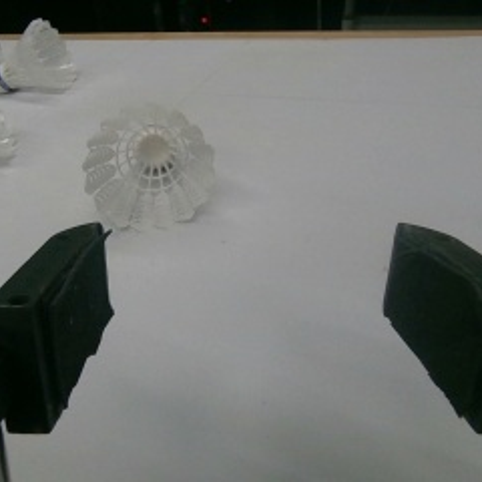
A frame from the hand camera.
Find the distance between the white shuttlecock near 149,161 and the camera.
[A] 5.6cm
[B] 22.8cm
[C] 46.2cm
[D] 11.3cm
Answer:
B
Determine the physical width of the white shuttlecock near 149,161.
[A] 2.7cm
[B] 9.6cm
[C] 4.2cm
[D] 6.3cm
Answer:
D
